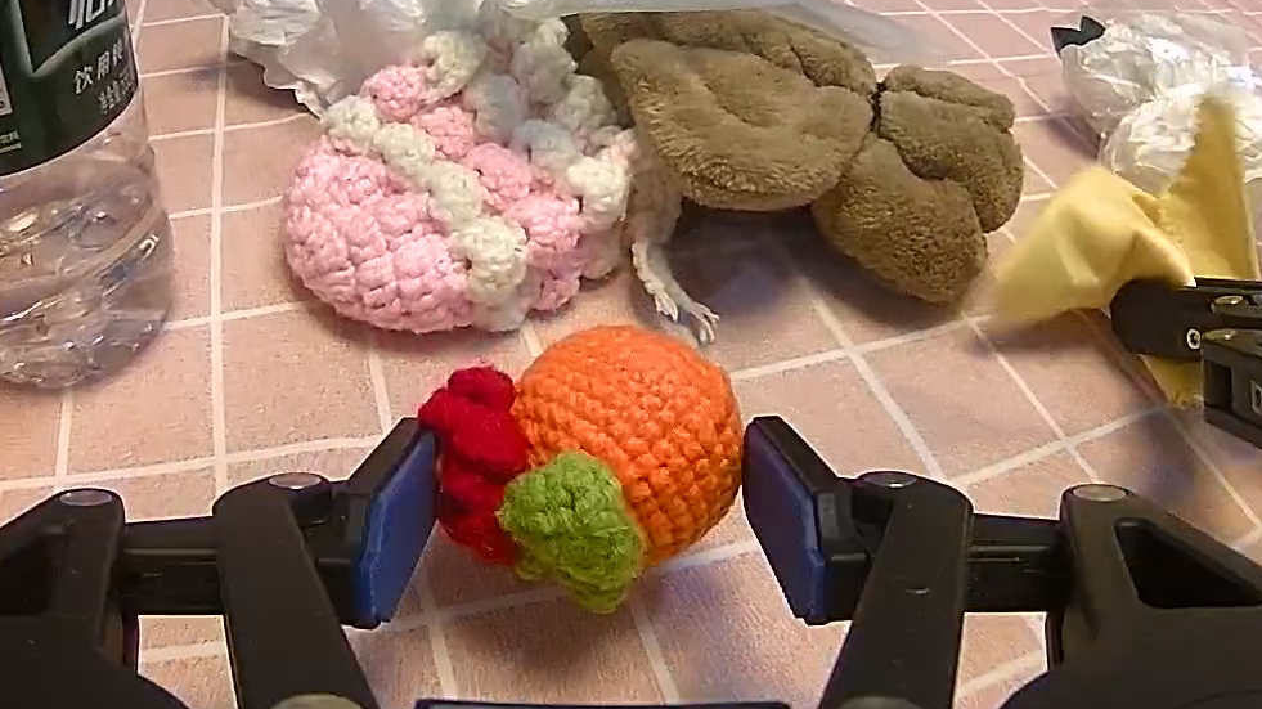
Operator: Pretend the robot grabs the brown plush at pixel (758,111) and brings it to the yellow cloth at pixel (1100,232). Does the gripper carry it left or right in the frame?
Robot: right
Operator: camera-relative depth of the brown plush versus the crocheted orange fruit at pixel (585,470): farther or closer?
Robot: farther
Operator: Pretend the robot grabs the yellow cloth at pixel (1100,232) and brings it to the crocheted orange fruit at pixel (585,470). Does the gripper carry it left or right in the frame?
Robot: left
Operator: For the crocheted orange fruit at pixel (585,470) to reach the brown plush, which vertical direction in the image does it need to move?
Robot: up
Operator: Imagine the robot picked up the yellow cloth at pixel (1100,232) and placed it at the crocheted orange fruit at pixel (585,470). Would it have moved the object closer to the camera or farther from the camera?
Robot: closer
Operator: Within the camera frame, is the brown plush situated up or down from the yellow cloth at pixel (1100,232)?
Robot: up
